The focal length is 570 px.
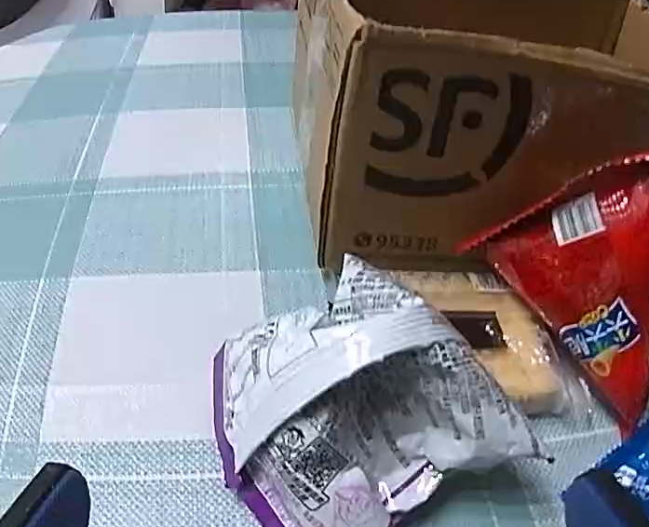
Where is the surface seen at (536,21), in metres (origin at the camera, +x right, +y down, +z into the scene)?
(0.133, -0.155, 0.324)

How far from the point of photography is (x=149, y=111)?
36.6 cm

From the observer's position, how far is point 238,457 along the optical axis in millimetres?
166

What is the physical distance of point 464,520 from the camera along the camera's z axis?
174 mm

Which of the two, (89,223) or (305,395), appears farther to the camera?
(89,223)

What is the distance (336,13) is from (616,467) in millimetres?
197

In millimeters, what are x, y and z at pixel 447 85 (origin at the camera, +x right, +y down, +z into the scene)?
(43, -64, 194)

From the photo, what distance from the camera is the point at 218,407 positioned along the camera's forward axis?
19.4cm

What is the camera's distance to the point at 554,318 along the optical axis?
207 mm

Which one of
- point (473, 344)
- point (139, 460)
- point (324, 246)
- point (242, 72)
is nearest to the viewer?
point (139, 460)

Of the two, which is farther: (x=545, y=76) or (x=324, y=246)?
(x=324, y=246)

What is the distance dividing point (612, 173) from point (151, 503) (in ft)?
0.65

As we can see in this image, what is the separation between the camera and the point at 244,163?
12.72 inches

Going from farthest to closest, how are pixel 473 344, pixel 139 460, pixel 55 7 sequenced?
pixel 55 7 > pixel 473 344 > pixel 139 460

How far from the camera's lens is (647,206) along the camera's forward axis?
0.18m

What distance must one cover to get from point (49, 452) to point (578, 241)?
0.21 meters

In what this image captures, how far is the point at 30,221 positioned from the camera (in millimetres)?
272

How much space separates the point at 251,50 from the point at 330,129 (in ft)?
0.93

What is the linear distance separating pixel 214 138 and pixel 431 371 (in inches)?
9.17

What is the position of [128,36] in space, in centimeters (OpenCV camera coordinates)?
(-17.8, -20.9, 47.4)

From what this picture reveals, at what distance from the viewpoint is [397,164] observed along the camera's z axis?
216 millimetres

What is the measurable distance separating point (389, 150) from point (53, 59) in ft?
1.22

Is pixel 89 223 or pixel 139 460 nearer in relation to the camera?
pixel 139 460
